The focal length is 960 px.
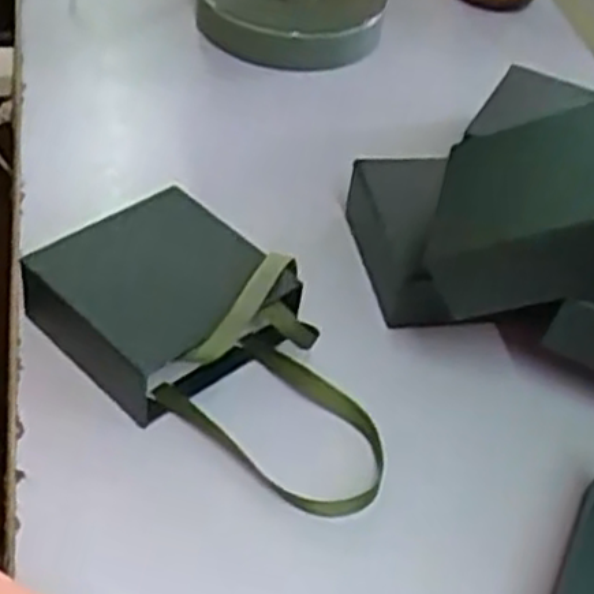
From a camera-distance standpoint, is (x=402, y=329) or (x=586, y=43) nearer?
(x=402, y=329)

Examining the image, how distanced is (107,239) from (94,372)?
0.07 metres

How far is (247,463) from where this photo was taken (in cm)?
39.7

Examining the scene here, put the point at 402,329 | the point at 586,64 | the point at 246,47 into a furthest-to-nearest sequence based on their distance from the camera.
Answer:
1. the point at 586,64
2. the point at 246,47
3. the point at 402,329

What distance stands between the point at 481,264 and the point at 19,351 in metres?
0.20

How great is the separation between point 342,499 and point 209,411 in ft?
0.24

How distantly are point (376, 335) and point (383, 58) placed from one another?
26.1 centimetres

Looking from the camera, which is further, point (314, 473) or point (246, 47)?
point (246, 47)

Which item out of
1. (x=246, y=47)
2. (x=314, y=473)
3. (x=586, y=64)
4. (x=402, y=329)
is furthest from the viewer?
(x=586, y=64)

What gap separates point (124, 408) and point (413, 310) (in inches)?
5.84

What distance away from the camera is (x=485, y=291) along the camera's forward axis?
16.61 inches

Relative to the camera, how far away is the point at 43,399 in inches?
16.30

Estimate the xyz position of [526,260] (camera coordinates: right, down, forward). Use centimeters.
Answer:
(9.3, -1.5, 40.1)

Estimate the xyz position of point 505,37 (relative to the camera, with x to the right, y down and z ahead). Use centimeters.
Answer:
(14.8, -18.4, 70.9)

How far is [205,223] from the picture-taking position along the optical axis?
453 mm

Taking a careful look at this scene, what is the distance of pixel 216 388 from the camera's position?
42.8 centimetres

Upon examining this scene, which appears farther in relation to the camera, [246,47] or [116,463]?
[246,47]

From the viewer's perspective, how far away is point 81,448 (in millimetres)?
397

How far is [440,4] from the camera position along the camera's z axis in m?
0.73

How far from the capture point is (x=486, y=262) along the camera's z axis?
1.337ft

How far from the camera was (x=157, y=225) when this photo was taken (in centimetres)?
45.4

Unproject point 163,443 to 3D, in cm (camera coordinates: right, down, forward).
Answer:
(-5.7, 6.2, 40.1)

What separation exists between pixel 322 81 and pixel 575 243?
288 mm
